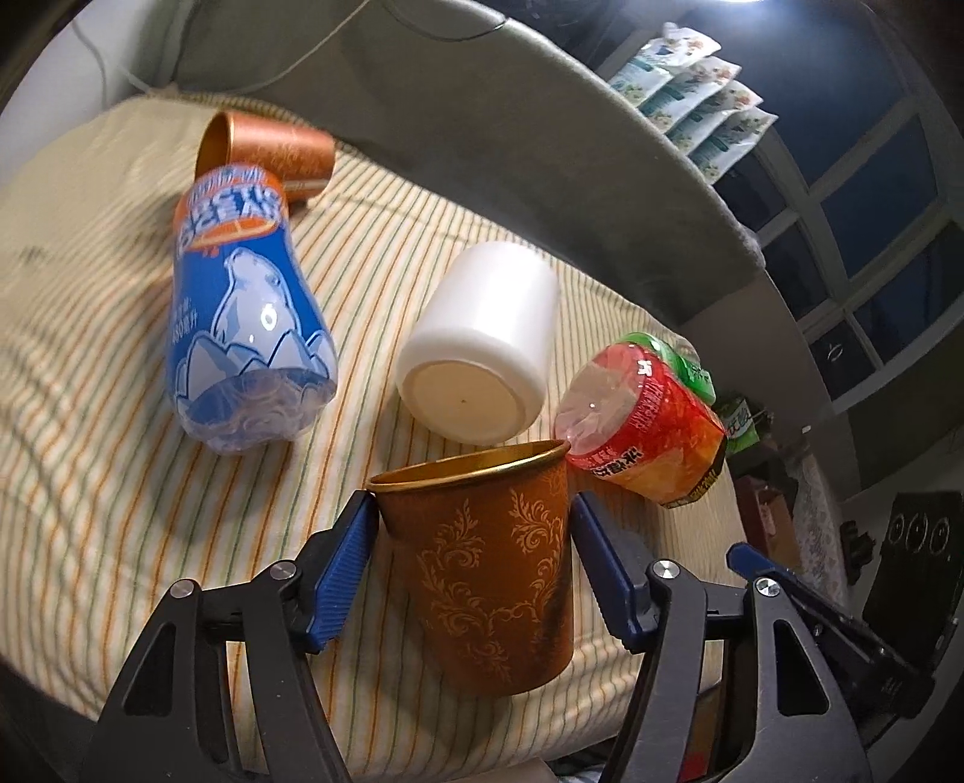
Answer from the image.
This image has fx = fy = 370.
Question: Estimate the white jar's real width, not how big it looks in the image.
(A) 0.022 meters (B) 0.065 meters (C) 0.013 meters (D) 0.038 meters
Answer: B

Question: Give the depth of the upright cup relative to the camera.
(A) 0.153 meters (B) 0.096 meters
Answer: B

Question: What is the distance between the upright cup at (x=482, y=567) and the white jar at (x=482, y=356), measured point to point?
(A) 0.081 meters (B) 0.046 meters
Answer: A

